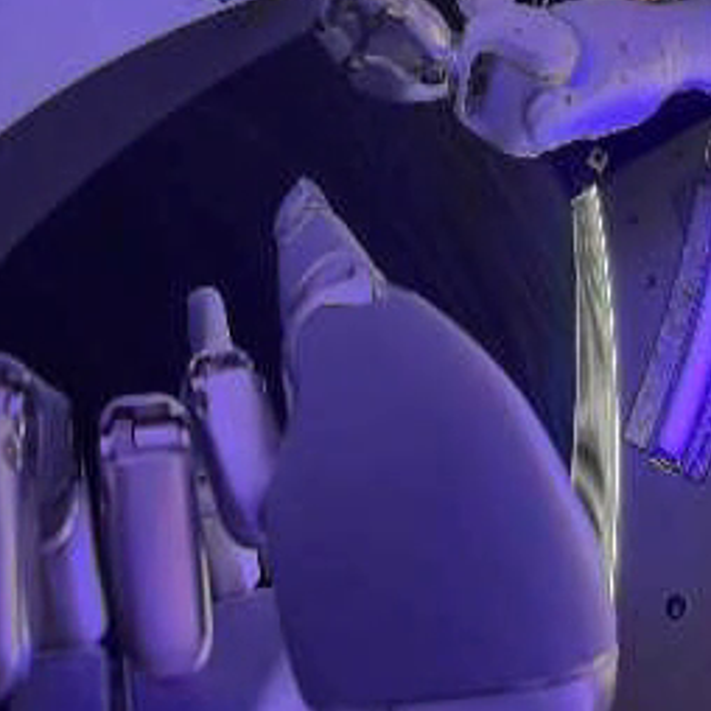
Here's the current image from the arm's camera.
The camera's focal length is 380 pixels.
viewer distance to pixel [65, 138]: 21.4 centimeters
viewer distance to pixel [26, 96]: 14.1 centimeters
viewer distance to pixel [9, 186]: 18.1 centimeters
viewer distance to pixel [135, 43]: 20.1 centimeters
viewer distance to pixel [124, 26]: 17.8 centimeters
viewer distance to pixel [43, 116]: 17.3 centimeters
